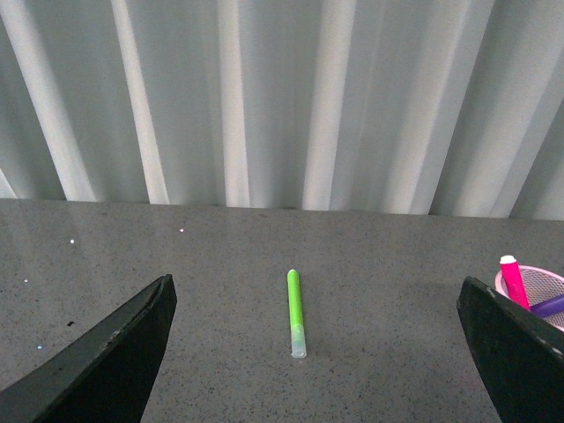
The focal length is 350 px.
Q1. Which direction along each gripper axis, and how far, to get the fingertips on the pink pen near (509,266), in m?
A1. Shift 0.236 meters right, 0.164 meters down and 0.220 meters forward.

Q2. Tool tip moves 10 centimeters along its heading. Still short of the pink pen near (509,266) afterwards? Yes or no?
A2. Yes

